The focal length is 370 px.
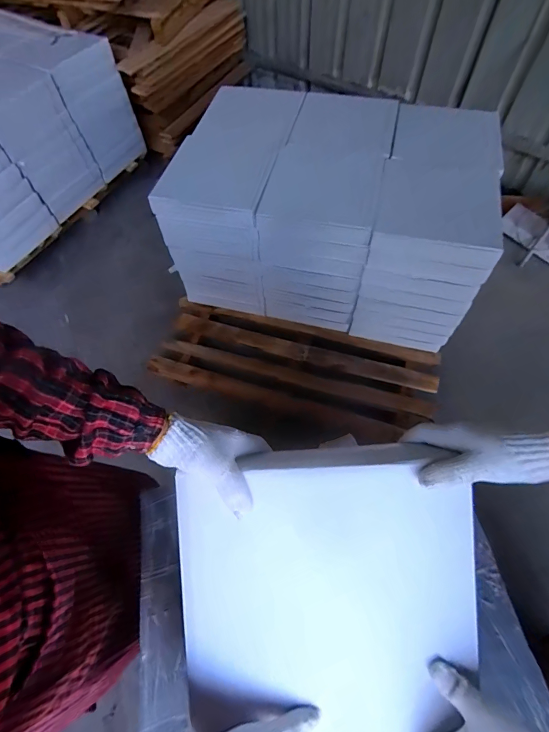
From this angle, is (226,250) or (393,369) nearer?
(226,250)

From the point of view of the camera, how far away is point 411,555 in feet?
1.361

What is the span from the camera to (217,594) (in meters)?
0.424

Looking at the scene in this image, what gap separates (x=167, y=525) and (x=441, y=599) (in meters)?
0.384

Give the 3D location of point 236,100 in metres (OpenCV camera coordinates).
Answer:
(-0.120, -0.838, 1.158)

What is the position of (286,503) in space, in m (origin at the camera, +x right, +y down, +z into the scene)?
(0.014, 0.157, 0.421)

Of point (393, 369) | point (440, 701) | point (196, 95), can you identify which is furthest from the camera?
point (196, 95)

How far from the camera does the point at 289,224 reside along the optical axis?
100.3 cm

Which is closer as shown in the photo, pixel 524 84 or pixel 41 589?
pixel 41 589

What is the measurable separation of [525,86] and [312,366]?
1416 millimetres

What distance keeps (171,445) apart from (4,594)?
0.166m

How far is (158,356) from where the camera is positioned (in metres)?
1.332

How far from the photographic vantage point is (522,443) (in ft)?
1.177

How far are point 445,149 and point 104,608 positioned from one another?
52.52 inches

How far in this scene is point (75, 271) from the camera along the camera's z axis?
1731 millimetres

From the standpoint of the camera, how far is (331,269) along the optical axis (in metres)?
1.087

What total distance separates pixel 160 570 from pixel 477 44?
2.048 meters

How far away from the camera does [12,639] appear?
27.5 cm

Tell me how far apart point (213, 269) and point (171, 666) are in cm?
103.0

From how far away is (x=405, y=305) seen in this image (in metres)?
1.117

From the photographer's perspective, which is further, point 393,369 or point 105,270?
point 105,270

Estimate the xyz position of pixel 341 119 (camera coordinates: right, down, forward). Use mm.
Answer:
(210, -768, 1148)

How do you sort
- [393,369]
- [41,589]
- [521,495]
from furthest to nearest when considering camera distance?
[393,369]
[521,495]
[41,589]
